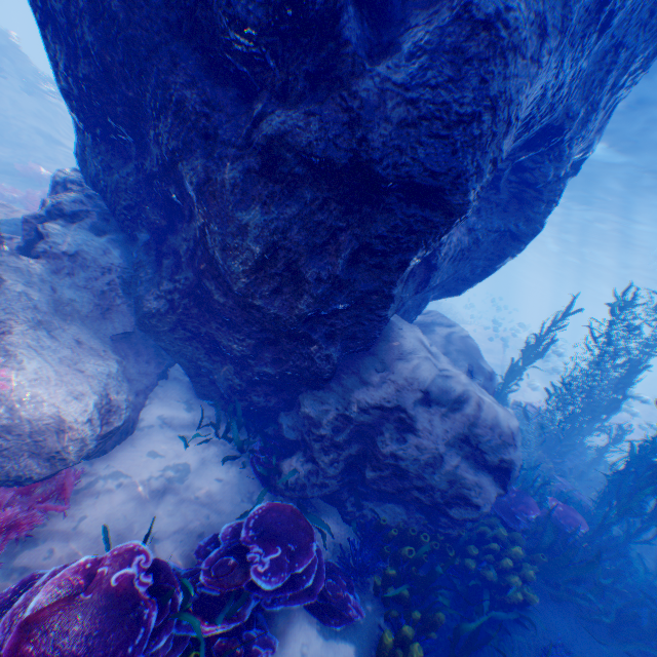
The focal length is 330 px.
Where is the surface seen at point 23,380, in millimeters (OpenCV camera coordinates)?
(-3092, 525, 3326)

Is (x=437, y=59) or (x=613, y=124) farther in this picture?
(x=613, y=124)

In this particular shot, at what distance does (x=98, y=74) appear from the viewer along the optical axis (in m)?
4.05

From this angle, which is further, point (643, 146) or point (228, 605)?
point (643, 146)

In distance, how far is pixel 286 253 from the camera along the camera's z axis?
4066 mm

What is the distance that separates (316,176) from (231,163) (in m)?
1.02

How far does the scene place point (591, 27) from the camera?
13.9 feet

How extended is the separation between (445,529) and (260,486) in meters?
3.20

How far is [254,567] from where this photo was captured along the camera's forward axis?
336 cm

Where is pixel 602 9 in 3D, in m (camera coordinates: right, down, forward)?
(3.44, -4.01, 4.13)

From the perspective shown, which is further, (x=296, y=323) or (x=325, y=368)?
(x=325, y=368)

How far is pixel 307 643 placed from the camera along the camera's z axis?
3.79 metres

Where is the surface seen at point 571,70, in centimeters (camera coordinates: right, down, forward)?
(333, -354, 451)

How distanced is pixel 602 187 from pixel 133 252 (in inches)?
928

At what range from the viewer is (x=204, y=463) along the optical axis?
527 cm

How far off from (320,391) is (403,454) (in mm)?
1600

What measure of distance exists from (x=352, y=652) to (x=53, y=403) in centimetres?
445

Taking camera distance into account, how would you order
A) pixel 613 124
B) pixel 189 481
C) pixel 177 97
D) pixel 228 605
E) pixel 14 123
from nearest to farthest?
pixel 228 605
pixel 177 97
pixel 189 481
pixel 613 124
pixel 14 123

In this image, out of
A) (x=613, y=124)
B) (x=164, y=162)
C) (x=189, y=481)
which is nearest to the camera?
(x=164, y=162)

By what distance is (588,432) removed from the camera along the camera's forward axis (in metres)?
11.8

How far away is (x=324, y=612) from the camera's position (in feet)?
13.3

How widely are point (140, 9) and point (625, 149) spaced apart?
19.0m

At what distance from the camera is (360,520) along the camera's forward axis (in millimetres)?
5492
